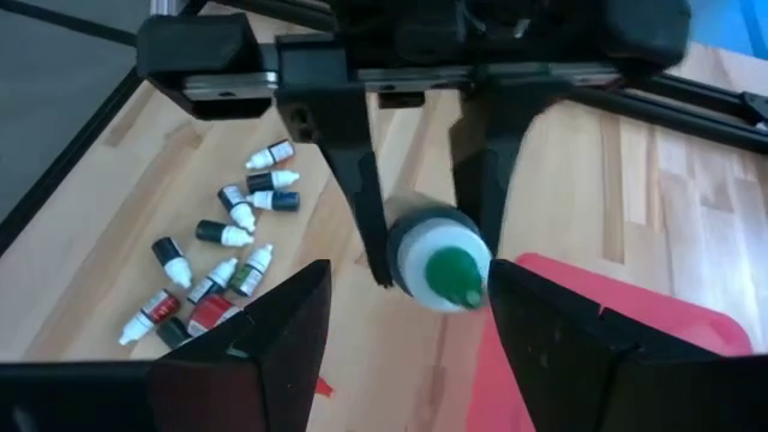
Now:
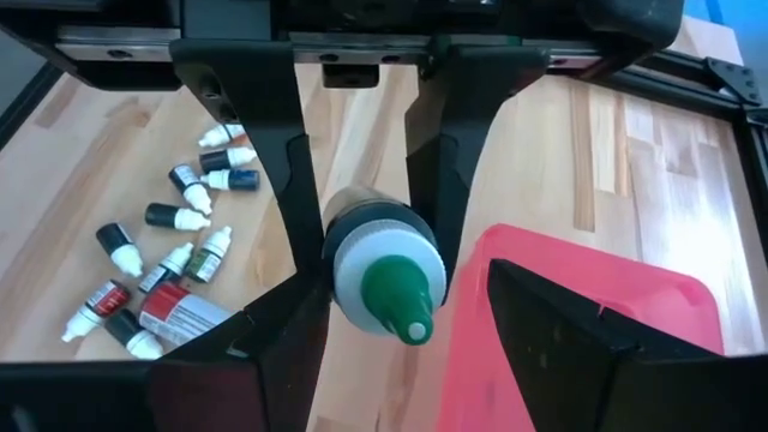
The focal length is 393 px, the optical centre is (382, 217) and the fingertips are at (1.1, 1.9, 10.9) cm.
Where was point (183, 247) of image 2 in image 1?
[228, 262]
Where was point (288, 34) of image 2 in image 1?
[357, 71]
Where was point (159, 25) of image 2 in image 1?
[257, 70]
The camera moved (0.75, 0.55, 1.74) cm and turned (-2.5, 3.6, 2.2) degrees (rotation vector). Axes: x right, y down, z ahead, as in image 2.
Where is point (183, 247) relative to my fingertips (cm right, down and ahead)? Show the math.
Same point in image 1: (228, 262)
Lens distortion: small, but the shift is too small to rely on once the turn is undone
Estimated depth ≈ 30.6 cm
Right of the camera ≈ -15.7 cm
Down from the camera ≈ 2.4 cm
From the fingertips = (right, down, depth) − fingertips = (-15.7, 2.4, 30.6) − (1.1, 1.9, 10.9) = (-16.8, 0.5, 19.7) cm
Between the fingers? no
